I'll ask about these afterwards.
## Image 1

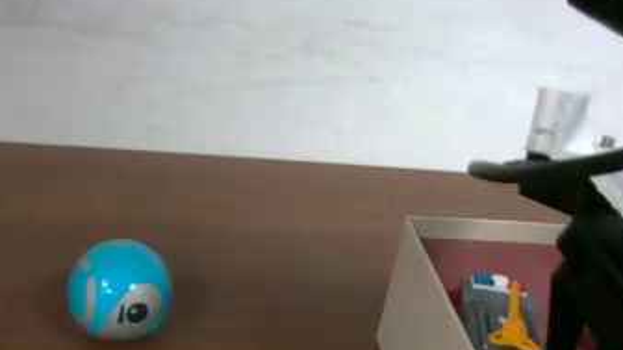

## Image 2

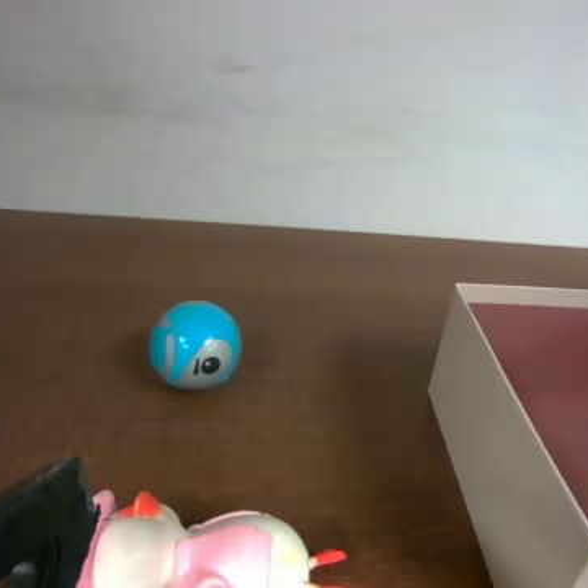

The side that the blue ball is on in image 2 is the left.
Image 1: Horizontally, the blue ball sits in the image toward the left.
